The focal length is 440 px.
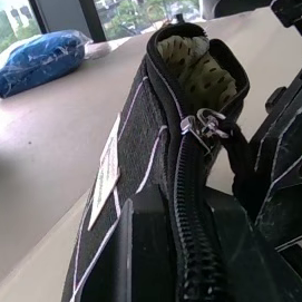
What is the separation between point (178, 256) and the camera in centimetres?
6.8

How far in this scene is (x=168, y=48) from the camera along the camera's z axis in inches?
5.53

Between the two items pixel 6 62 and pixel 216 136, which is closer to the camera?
pixel 216 136

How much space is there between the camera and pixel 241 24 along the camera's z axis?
0.612 metres

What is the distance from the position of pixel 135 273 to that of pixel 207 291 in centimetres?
1.1

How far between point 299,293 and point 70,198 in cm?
24.8

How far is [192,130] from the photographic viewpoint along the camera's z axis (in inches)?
3.90

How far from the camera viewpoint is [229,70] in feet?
0.470

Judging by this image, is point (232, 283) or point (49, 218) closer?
point (232, 283)

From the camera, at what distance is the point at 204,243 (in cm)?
6.9

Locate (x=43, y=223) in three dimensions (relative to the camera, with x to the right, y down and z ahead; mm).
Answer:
(-68, 46, 279)

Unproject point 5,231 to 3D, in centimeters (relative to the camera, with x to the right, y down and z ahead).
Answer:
(-9.5, 5.2, 28.4)

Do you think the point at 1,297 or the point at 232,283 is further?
the point at 1,297

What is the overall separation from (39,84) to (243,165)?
1.872 ft

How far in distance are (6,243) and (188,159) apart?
21.0cm

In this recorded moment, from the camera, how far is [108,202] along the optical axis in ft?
0.410

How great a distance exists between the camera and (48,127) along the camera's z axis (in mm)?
453

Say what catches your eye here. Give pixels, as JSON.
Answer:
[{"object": "grid pouch", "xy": [140, 141]}]
